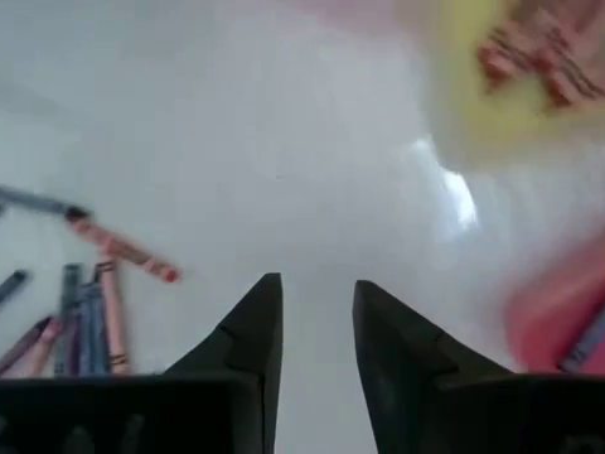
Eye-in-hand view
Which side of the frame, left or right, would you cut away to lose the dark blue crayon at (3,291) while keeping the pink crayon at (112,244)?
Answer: Left
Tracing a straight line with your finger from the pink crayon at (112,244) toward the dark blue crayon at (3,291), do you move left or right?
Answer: Left
